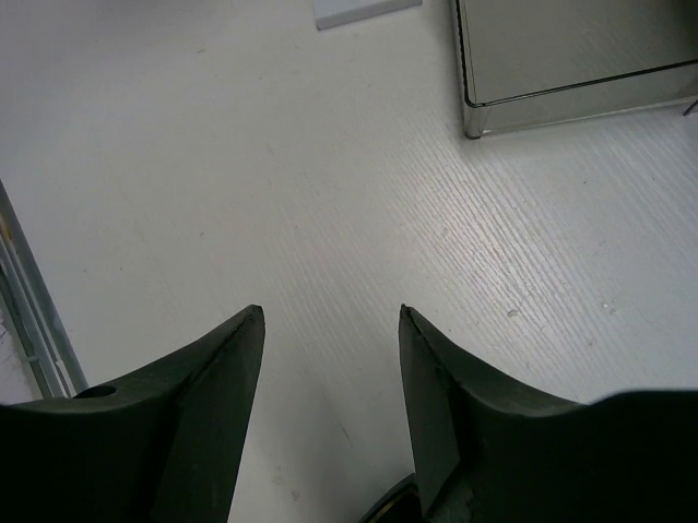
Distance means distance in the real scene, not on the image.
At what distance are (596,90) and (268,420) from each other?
29.3cm

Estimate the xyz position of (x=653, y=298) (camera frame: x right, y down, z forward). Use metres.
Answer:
(0.177, 0.022, 0.246)

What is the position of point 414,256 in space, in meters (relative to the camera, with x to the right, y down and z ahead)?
(0.042, -0.003, 0.278)

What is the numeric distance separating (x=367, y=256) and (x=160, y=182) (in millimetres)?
170

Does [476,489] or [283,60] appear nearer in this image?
[476,489]

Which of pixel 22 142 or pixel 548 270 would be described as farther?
pixel 22 142

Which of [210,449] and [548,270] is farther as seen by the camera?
[548,270]

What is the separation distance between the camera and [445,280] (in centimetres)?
27.2

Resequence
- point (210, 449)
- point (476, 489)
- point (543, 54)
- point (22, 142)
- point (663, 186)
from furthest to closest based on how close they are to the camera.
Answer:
point (22, 142)
point (543, 54)
point (663, 186)
point (210, 449)
point (476, 489)

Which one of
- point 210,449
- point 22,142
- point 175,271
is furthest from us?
point 22,142

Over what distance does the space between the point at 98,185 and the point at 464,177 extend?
0.914 feet

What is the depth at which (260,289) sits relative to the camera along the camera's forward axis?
0.30m

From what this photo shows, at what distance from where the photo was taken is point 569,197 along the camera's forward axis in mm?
263

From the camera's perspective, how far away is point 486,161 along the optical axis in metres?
0.28

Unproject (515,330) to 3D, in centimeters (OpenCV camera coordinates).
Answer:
(10.1, 4.2, 25.9)

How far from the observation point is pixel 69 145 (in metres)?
0.35

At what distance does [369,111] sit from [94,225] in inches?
9.01

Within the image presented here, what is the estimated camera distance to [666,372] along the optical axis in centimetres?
24.0

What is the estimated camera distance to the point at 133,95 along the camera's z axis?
0.34 m

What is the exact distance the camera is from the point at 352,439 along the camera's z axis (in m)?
0.27

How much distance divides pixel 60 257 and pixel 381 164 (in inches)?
10.30

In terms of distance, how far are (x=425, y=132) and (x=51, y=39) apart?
1.086 ft

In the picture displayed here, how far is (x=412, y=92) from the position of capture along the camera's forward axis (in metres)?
0.29
